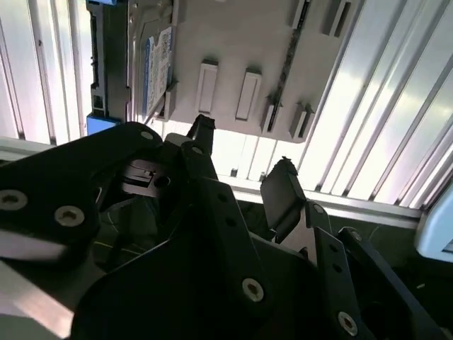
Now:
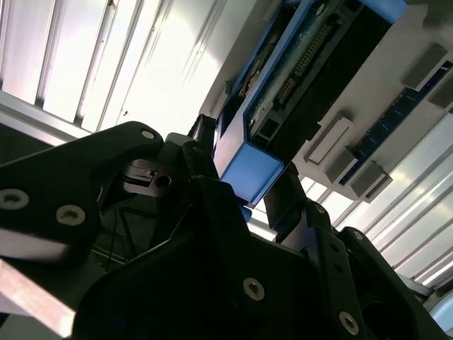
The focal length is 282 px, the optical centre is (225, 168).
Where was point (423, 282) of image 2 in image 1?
[410, 205]
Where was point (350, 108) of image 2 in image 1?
[253, 63]
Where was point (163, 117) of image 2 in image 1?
hidden
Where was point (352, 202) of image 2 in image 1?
[300, 145]
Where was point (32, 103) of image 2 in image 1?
[16, 137]
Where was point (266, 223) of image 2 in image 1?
[233, 185]
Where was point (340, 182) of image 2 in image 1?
[268, 129]
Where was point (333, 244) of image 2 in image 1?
on the gripper
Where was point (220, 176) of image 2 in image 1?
hidden
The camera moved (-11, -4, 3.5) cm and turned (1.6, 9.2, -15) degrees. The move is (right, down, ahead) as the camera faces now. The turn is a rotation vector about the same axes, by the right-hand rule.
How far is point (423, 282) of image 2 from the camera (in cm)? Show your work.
Match in image 1: (410, 205)
Lens distortion: small
With the camera's turn undone = (410, 205) rotated by (-1.6, -9.2, 15) degrees = (337, 247)
Shift in x = 337 − 423 = -86 px
Pixels from centre = 337 − 225 = 112 px
Depth = (focal length × move right − pixels from centre × move ahead) ÷ shift = (282 × (-11) − 112 × 3.5) ÷ (-86) = (-3102 − 392) ÷ (-86) = -3494 ÷ (-86) = 40.6 cm
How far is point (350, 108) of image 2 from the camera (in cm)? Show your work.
Match in image 1: (253, 63)
Lens distortion: small
With the camera's turn undone = (253, 63) rotated by (-1.6, -9.2, 15) degrees = (233, 78)
Shift in x = 233 − 350 = -117 px
Pixels from centre = 233 − 225 = 8 px
Depth = (focal length × move right − pixels from centre × move ahead) ÷ shift = (282 × (-11) − 8 × 3.5) ÷ (-117) = (-3102 − 28) ÷ (-117) = -3130 ÷ (-117) = 26.8 cm
